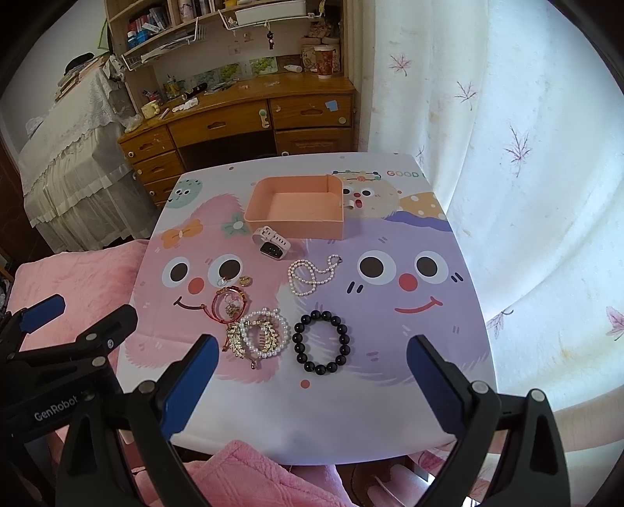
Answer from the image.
distance camera to the spot at (286, 80) ... 868 millimetres
measured distance the spot at (254, 316) to the table at (312, 410) ... 167 millimetres
the table at (312, 410) distance from viewpoint ... 282 millimetres
closer to viewer the spot at (454, 158) vs the spot at (214, 408) ... the spot at (214, 408)
